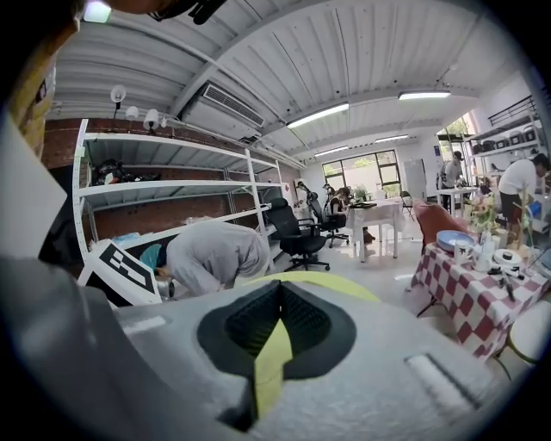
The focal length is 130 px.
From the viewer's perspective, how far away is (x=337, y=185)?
5.36 meters

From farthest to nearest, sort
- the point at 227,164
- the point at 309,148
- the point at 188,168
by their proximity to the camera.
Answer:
the point at 309,148, the point at 227,164, the point at 188,168

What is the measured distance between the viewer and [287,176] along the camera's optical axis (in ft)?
16.73

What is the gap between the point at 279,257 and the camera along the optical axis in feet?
8.40

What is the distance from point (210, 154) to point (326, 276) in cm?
185.0

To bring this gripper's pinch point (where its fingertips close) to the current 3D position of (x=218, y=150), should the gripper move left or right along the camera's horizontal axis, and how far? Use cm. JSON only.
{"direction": "left", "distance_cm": 75.0}

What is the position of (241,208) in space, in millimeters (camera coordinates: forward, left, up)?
(2601, 733, 172)

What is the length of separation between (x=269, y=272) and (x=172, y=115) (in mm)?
2979

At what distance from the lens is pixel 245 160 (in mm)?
2106

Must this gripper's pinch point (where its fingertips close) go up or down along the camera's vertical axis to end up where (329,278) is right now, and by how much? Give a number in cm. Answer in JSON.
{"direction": "down", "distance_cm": 20.2}

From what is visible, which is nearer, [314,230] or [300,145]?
[314,230]

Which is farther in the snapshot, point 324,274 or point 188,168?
point 188,168

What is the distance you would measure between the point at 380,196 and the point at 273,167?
504.4cm

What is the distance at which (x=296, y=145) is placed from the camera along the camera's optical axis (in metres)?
4.38

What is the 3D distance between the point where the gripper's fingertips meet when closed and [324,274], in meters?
0.51

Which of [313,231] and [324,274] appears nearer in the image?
[324,274]

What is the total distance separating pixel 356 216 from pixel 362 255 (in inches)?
24.15

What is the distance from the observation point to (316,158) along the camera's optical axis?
17.873ft

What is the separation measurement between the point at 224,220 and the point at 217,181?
0.48 meters

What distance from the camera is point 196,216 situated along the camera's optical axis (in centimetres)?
182.6

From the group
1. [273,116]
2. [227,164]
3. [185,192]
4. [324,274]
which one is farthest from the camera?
[273,116]

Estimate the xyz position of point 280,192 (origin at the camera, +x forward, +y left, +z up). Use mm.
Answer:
(2970, -64, 573)

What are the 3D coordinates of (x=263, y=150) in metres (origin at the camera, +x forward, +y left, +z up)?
(3.284, 0.390, 1.809)

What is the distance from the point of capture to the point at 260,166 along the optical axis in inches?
98.70

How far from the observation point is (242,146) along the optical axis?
2791 mm

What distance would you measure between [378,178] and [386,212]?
15.148ft

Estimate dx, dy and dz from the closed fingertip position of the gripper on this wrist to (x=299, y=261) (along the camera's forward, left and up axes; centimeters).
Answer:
(195.0, -36.2, -66.9)
